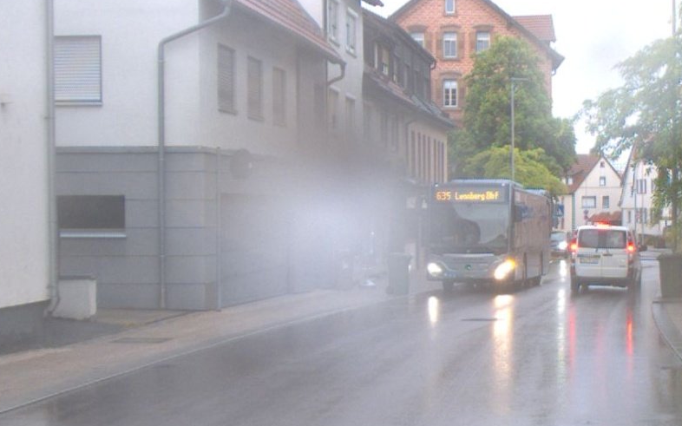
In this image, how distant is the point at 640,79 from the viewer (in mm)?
34415

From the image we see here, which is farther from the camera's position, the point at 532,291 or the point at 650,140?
the point at 532,291

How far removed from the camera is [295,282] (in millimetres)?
34654

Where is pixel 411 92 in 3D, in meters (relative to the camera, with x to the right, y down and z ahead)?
(2.83, -4.58, 56.08)

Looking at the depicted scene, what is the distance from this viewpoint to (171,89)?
26.9 metres

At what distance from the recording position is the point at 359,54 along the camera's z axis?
4548cm

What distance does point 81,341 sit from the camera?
69.0ft

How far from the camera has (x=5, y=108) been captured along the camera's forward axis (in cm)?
1786

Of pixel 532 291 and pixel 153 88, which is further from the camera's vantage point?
pixel 532 291

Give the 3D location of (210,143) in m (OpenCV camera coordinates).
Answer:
(-2.47, -1.26, 27.31)

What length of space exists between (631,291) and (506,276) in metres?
3.53

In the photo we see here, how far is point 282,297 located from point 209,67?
7588 millimetres

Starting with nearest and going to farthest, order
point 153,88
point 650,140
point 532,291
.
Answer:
point 153,88, point 650,140, point 532,291

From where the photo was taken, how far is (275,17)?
3082 centimetres

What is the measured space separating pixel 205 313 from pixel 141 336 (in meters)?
4.68

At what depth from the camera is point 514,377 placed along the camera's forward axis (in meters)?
15.2

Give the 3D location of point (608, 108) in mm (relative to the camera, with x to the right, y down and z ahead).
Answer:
(6532, -2452, 33813)

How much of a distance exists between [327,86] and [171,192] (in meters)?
12.4

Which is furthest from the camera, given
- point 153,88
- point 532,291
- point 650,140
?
point 532,291

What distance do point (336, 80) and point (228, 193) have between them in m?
10.5

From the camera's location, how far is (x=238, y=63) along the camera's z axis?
96.9 feet

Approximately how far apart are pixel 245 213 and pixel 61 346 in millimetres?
10249
